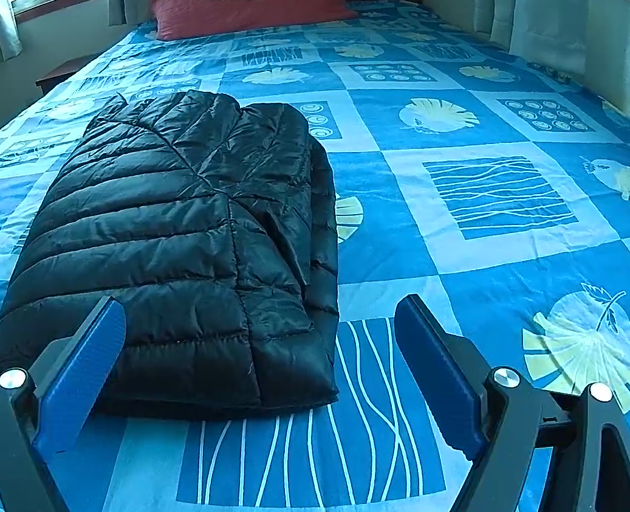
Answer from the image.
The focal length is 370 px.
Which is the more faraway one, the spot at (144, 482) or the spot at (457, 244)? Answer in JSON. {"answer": "spot at (457, 244)"}
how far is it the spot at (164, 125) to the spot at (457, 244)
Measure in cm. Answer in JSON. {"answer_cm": 29.0}
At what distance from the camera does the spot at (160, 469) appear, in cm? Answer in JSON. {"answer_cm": 18.0}
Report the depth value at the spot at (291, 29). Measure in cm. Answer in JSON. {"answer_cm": 113.3}
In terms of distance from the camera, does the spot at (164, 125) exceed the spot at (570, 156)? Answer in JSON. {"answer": false}
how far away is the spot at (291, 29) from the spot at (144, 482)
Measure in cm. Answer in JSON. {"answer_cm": 133.7}
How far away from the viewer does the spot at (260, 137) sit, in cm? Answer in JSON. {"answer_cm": 29.7}
